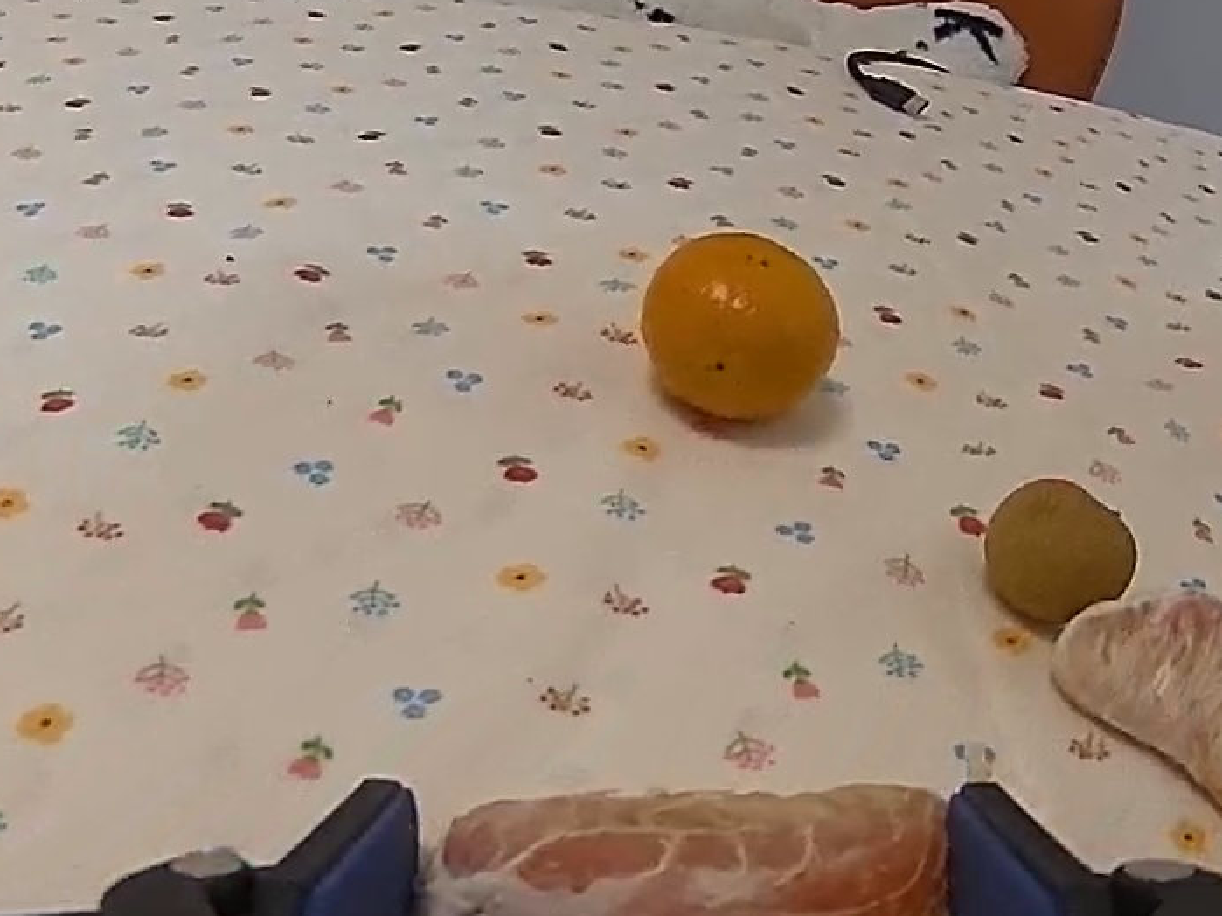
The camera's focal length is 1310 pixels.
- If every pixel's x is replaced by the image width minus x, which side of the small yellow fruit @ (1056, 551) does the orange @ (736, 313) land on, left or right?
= right
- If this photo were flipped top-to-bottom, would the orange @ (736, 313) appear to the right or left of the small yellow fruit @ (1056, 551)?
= left
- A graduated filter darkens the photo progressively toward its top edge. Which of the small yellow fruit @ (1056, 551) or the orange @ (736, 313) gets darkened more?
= the orange
